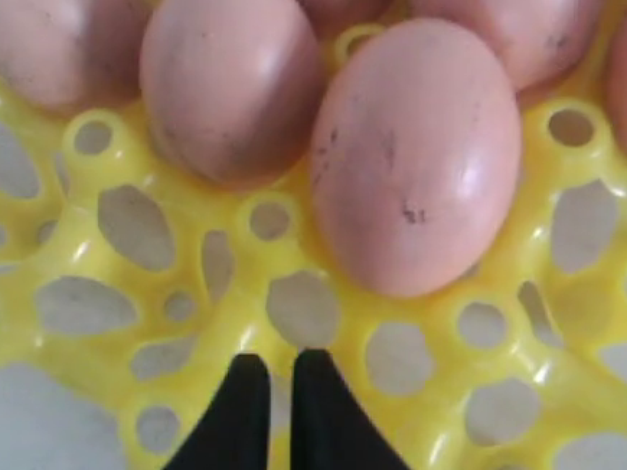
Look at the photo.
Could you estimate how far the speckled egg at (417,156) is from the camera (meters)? 0.133
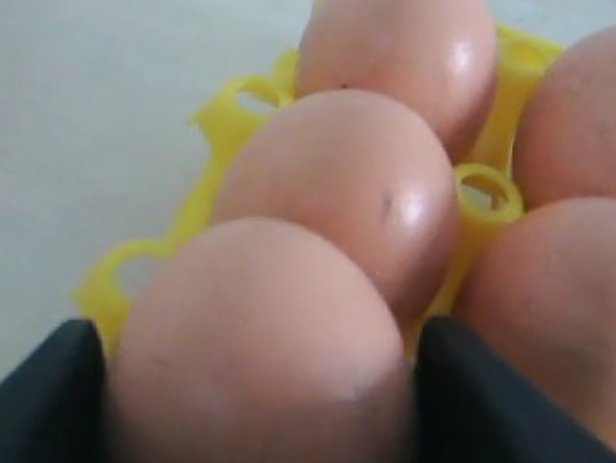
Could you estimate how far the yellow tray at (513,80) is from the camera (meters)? 0.160
